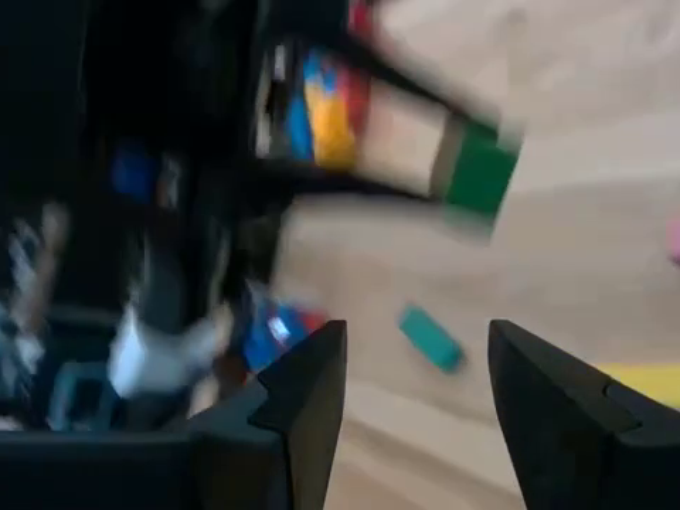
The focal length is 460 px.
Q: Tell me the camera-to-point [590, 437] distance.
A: About 0.061m
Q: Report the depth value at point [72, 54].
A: About 0.107m
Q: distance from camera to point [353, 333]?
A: About 0.520m
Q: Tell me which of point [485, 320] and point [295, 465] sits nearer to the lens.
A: Point [295, 465]
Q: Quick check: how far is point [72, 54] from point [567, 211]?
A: About 0.337m
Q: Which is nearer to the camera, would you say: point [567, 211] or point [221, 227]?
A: Point [221, 227]
